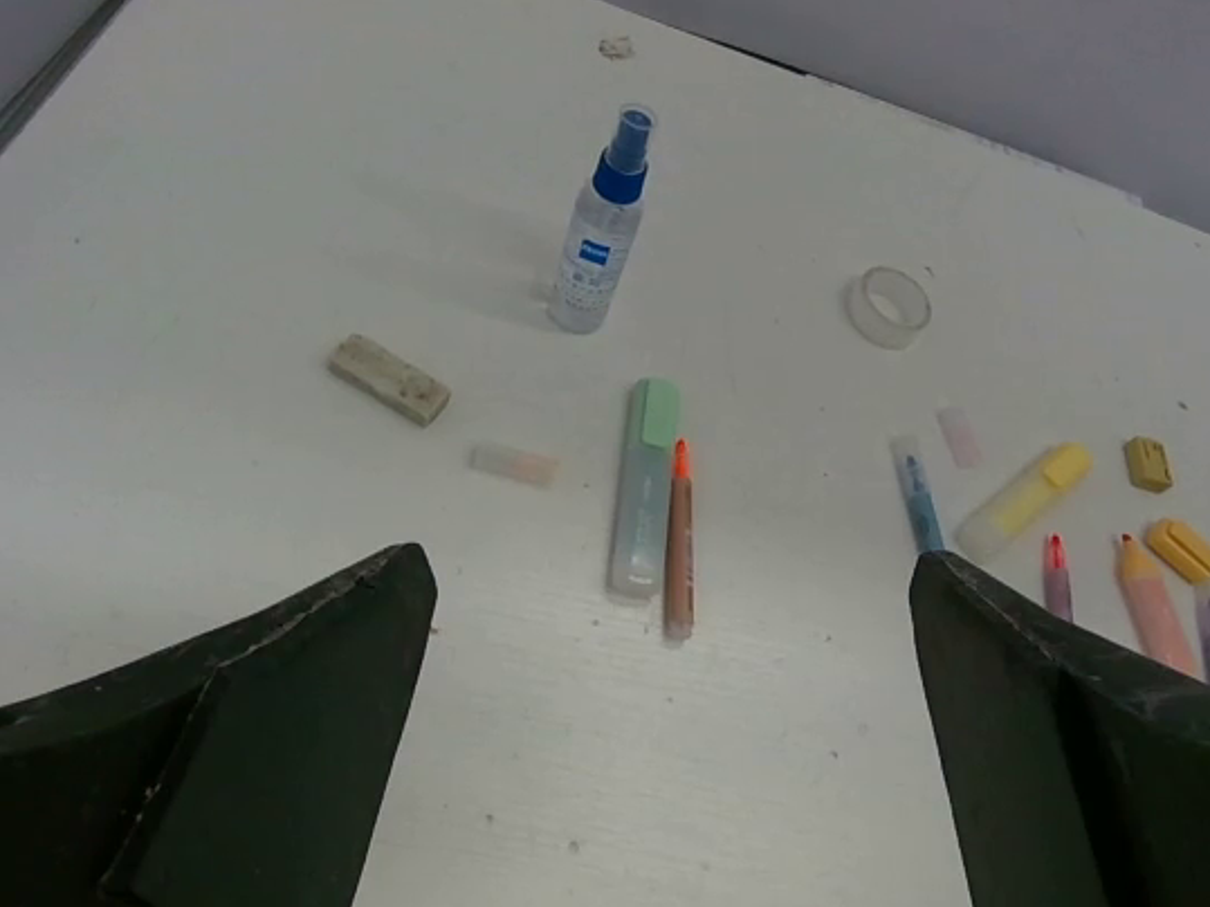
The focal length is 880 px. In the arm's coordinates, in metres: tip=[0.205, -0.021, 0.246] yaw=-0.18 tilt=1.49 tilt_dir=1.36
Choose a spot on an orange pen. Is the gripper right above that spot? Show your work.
Orange pen: at (679, 528)
Spot straight below the gripper: (470, 840)
Error right in the picture ≈ 0.074 m
Error up in the picture ≈ 0.144 m
Picture right, in the arm's axes = (cos(yaw), sin(yaw)) = (cos(-0.18), sin(-0.18)) = (0.984, -0.179)
Picture up, in the arm's axes = (-sin(yaw), cos(yaw)) = (0.179, 0.984)
Move = error right × picture right + error up × picture up = 0.074 × (0.984, -0.179) + 0.144 × (0.179, 0.984) = (0.099, 0.128) m
Target = tip + move = (0.205, -0.021) + (0.099, 0.128) = (0.304, 0.107) m
Distance to move = √(0.099² + 0.128²) = 0.162 m
Lined up (within 0.02 m)? 0.162 ≥ 0.02, so no
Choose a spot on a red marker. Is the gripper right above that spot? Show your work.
Red marker: at (1058, 578)
Spot straight below the gripper: (470, 840)
Error right in the picture ≈ 0.296 m
Error up in the picture ≈ 0.155 m
Picture right, in the arm's axes = (cos(yaw), sin(yaw)) = (cos(-0.18), sin(-0.18)) = (0.984, -0.179)
Picture up, in the arm's axes = (-sin(yaw), cos(yaw)) = (0.179, 0.984)
Move = error right × picture right + error up × picture up = 0.296 × (0.984, -0.179) + 0.155 × (0.179, 0.984) = (0.319, 0.100) m
Target = tip + move = (0.205, -0.021) + (0.319, 0.100) = (0.524, 0.079) m
Distance to move = √(0.319² + 0.100²) = 0.334 m
Lined up (within 0.02 m)? 0.334 ≥ 0.02, so no
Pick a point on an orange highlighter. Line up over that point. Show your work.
Orange highlighter: at (1152, 611)
Spot straight below the gripper: (470, 840)
Error right in the picture ≈ 0.354 m
Error up in the picture ≈ 0.142 m
Picture right, in the arm's axes = (cos(yaw), sin(yaw)) = (cos(-0.18), sin(-0.18)) = (0.984, -0.179)
Picture up, in the arm's axes = (-sin(yaw), cos(yaw)) = (0.179, 0.984)
Move = error right × picture right + error up × picture up = 0.354 × (0.984, -0.179) + 0.142 × (0.179, 0.984) = (0.374, 0.076) m
Target = tip + move = (0.205, -0.021) + (0.374, 0.076) = (0.579, 0.055) m
Distance to move = √(0.374² + 0.076²) = 0.382 m
Lined up before the move (within 0.02 m)? 0.382 ≥ 0.02, so no
